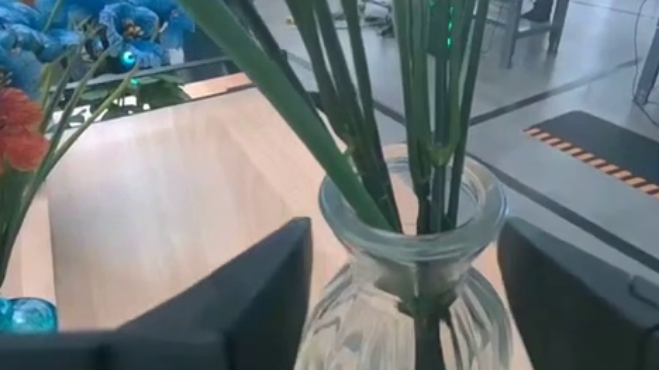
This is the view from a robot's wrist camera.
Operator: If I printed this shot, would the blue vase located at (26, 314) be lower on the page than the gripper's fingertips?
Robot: yes
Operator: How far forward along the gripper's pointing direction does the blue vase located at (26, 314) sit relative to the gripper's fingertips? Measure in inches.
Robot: 5 inches
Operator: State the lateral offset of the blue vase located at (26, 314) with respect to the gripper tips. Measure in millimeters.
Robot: left 215 millimeters
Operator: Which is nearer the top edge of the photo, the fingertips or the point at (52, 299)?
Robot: the fingertips
